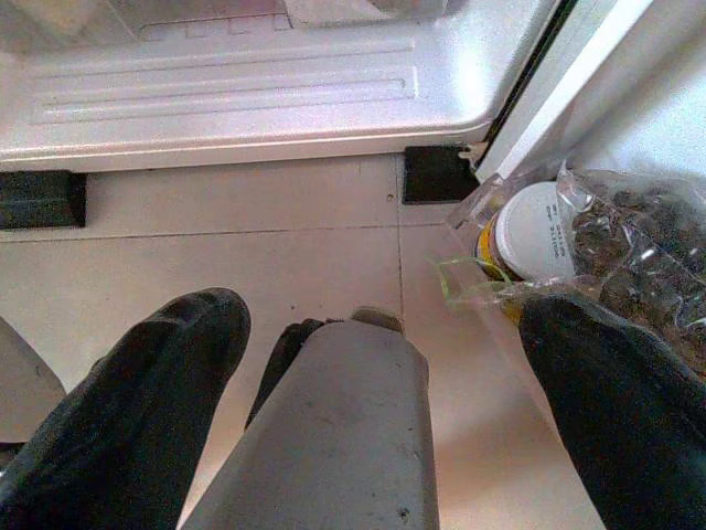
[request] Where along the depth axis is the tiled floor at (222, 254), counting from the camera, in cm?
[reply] Around 56.9 centimetres.
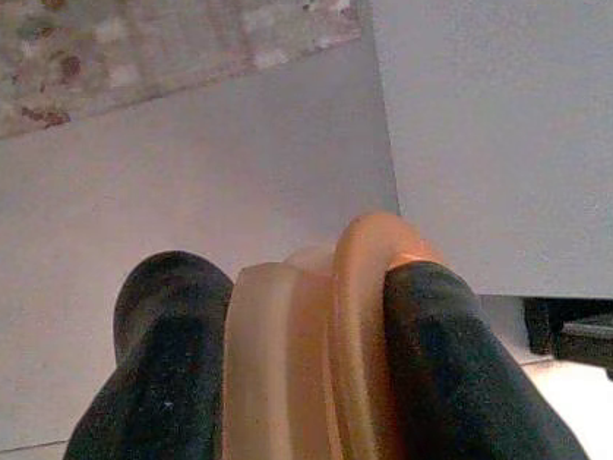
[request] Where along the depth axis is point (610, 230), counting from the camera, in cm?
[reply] Around 37.8 centimetres.
